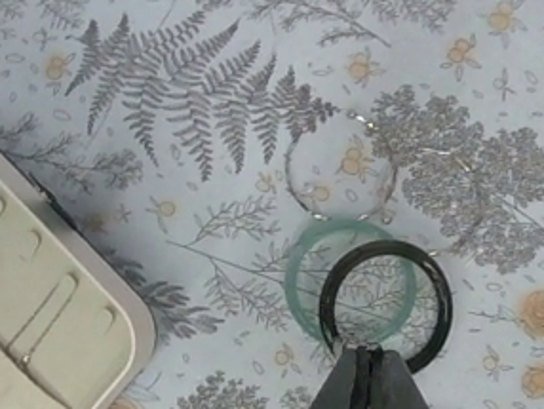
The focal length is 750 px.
Q1. From this vantage point, how far off is point x=290, y=280? Use a full sentence.
A1. The distance between the lens and point x=290, y=280 is 0.417 m.

Q2. Depth order question: does point x=347, y=78 come after point x=371, y=396 going away from the camera?
A2. yes

Q3. What distance is point x=461, y=196 from the camera at? Use a full sentence.
A3. Relative to the camera, point x=461, y=196 sits at a depth of 0.430 m.

Q4. If you stretched a string from point x=371, y=396 straight to point x=107, y=246, how long would it be? Use a full sentence.
A4. The straight-line distance between point x=371, y=396 and point x=107, y=246 is 0.340 m.

Q5. Tell me the distance from the viewpoint to point x=341, y=208. Use a full sentence.
A5. From the look of it, point x=341, y=208 is 0.432 m from the camera.

Q6. If I'm looking through this camera, how far away is point x=107, y=246? Use a full sentence.
A6. The distance from the camera to point x=107, y=246 is 0.434 m.

